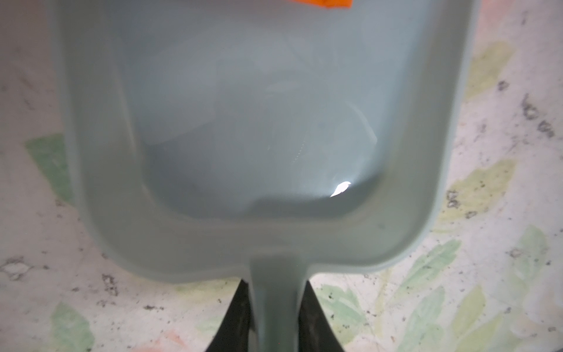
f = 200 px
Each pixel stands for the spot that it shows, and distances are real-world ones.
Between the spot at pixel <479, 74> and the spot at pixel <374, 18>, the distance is 0.056 metres.
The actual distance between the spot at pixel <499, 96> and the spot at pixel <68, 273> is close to 0.210 metres.
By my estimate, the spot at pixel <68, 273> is 0.088 metres from the camera.
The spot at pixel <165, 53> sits 0.070 metres from the camera.
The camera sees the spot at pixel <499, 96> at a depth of 0.091 metres.
